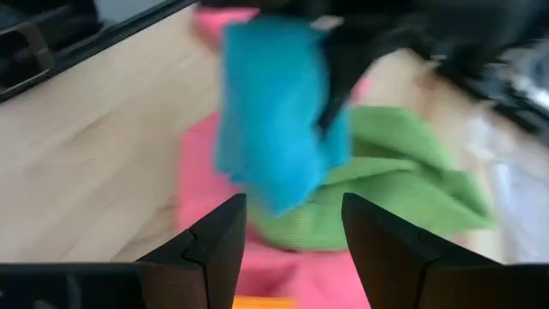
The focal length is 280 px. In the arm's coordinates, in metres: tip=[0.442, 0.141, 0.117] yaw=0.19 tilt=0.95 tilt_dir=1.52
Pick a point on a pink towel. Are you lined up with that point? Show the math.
Pink towel: pixel (313, 277)
Spot straight below the gripper: (233, 264)
Gap right in the picture ~ 0.056 m
Gap up in the picture ~ -0.010 m
Picture right, in the arm's axes = (cos(yaw), sin(yaw)) = (cos(0.19), sin(0.19)) = (0.982, 0.189)
Picture up, in the arm's axes = (-sin(yaw), cos(yaw)) = (-0.189, 0.982)
Move = gap right * picture right + gap up * picture up = 0.056 * (0.982, 0.189) + (-0.010) * (-0.189, 0.982) = (0.057, 0.001) m
New position = tip + move = (0.442, 0.141) + (0.057, 0.001) = (0.499, 0.142) m
Distance to move = sqrt(0.057**2 + 0.001**2) = 0.057 m
Lined up (within 0.02 m)? 0.057 >= 0.02, so no
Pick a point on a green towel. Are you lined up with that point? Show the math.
Green towel: pixel (399, 172)
Spot straight below the gripper: (233, 264)
Gap right in the picture ~ 0.129 m
Gap up in the picture ~ 0.075 m
Picture right, in the arm's axes = (cos(yaw), sin(yaw)) = (cos(0.19), sin(0.19)) = (0.982, 0.189)
Picture up, in the arm's axes = (-sin(yaw), cos(yaw)) = (-0.189, 0.982)
Move = gap right * picture right + gap up * picture up = 0.129 * (0.982, 0.189) + 0.075 * (-0.189, 0.982) = (0.113, 0.098) m
New position = tip + move = (0.442, 0.141) + (0.113, 0.098) = (0.555, 0.239) m
Distance to move = sqrt(0.113**2 + 0.098**2) = 0.150 m
Lined up (within 0.02 m)? 0.150 >= 0.02, so no
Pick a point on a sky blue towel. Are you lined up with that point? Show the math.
Sky blue towel: pixel (275, 157)
Spot straight below the gripper: (233, 264)
Gap right in the picture ~ -0.003 m
Gap up in the picture ~ 0.031 m
Picture right, in the arm's axes = (cos(yaw), sin(yaw)) = (cos(0.19), sin(0.19)) = (0.982, 0.189)
Picture up, in the arm's axes = (-sin(yaw), cos(yaw)) = (-0.189, 0.982)
Move = gap right * picture right + gap up * picture up = -0.003 * (0.982, 0.189) + 0.031 * (-0.189, 0.982) = (-0.009, 0.030) m
New position = tip + move = (0.442, 0.141) + (-0.009, 0.030) = (0.433, 0.171) m
Distance to move = sqrt((-0.009)**2 + 0.030**2) = 0.031 m
Lined up (within 0.02 m)? 0.031 >= 0.02, so no
